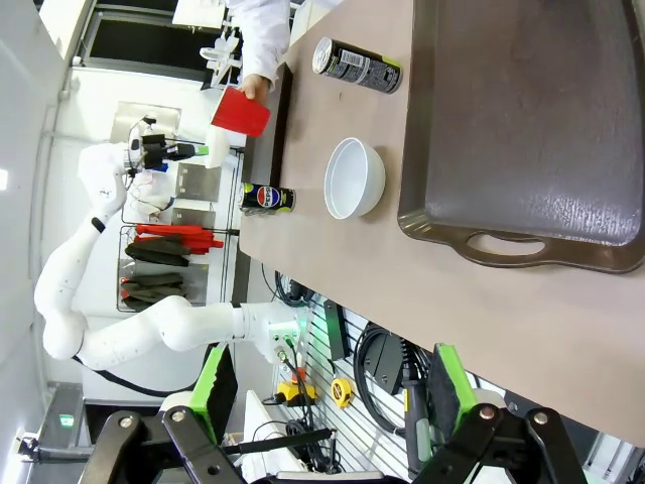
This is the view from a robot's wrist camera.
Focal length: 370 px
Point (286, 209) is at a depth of 30.7 inches.
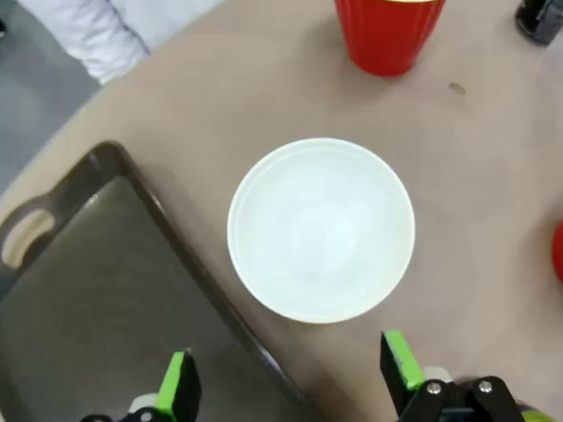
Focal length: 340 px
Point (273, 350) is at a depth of 9.0 inches.
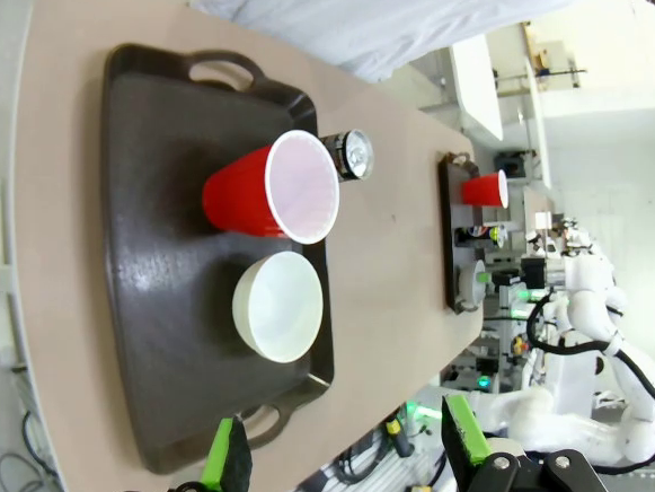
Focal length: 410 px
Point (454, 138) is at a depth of 42.5 inches.
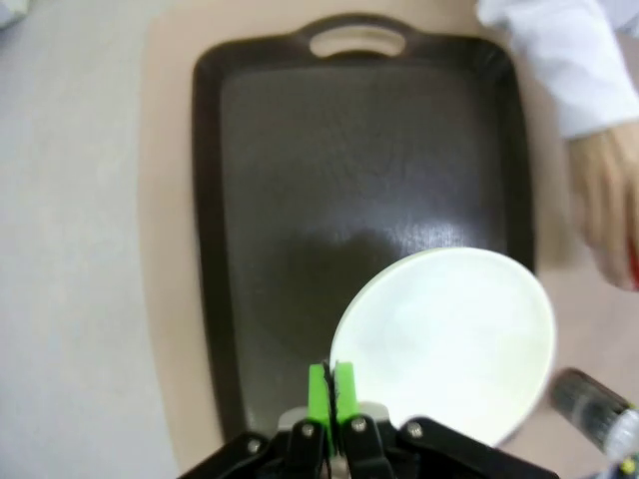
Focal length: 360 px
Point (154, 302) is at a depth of 12.0 inches.
